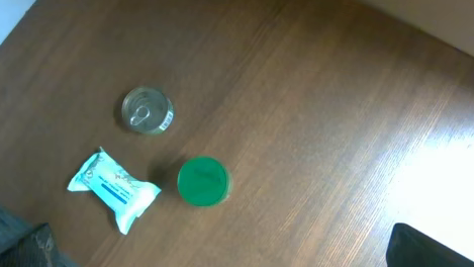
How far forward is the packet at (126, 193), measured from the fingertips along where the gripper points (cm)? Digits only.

32.2

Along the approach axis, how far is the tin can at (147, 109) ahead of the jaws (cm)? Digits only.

40.2

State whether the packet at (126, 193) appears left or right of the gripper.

left

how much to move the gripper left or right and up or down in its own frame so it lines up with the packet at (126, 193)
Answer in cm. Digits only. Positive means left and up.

(14.5, -22.7)

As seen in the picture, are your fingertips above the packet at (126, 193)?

no

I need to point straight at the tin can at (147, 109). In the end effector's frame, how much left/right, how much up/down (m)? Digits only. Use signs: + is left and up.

(0.122, -0.126)

